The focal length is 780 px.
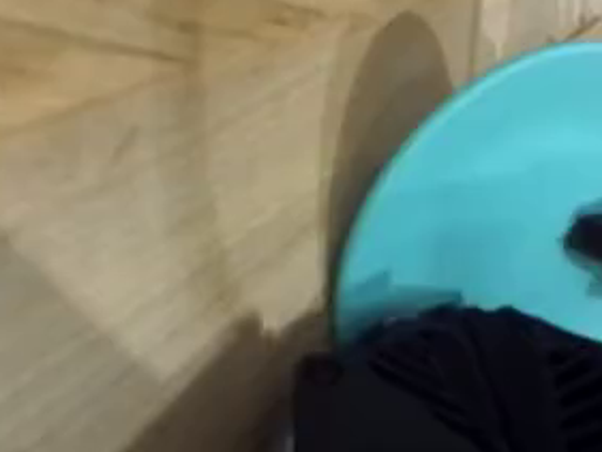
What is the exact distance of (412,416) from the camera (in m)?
0.149

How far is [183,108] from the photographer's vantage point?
5.01 inches

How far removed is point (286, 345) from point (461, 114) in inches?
2.56

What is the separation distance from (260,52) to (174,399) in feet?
0.213

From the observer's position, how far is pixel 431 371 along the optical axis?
0.165 metres

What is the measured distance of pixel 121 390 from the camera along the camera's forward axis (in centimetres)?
12.0

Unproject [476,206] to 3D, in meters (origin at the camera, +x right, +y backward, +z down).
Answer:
(0.042, -0.191, -0.004)

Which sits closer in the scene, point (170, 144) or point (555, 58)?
point (170, 144)

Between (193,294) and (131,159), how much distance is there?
0.029m

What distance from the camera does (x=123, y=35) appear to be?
0.370 ft

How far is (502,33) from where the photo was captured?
29.1 centimetres

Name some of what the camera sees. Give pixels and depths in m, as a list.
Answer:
- plate [517,172]: 0.193 m

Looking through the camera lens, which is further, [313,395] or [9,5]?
[313,395]

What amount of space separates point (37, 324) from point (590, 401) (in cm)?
11.1

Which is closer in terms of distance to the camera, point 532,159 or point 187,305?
point 187,305

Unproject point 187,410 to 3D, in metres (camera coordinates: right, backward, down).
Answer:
(-0.020, -0.137, 0.033)

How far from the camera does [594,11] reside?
454mm

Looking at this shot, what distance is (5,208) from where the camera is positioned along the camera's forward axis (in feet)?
0.318
